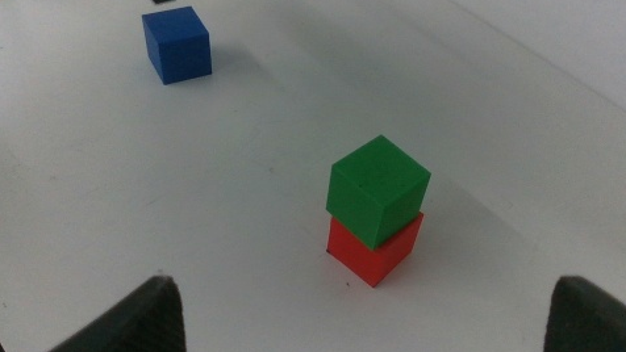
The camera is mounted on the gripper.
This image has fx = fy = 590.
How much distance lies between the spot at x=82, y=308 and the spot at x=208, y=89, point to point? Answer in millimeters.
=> roughly 251 mm
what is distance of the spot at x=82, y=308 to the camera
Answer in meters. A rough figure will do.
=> roughly 0.42 m
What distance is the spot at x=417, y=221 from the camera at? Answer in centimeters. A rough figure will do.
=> roughly 44 cm
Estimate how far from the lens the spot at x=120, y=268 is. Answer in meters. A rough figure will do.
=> roughly 0.45 m
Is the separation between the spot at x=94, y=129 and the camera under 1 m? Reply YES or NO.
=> YES
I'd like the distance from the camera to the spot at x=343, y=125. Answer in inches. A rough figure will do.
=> roughly 23 in
